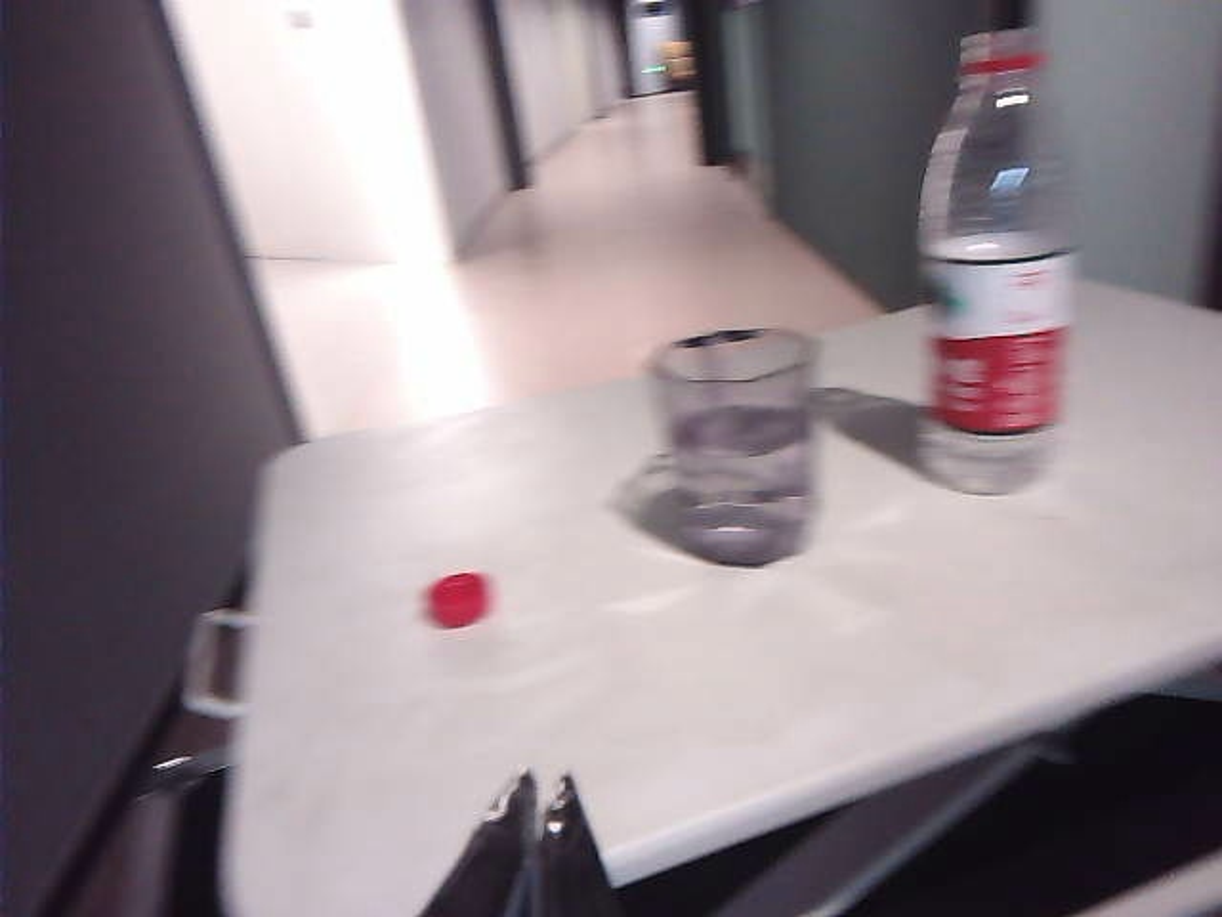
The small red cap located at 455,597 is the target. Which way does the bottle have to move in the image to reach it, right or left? left
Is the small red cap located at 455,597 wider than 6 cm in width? No
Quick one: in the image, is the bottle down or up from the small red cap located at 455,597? up
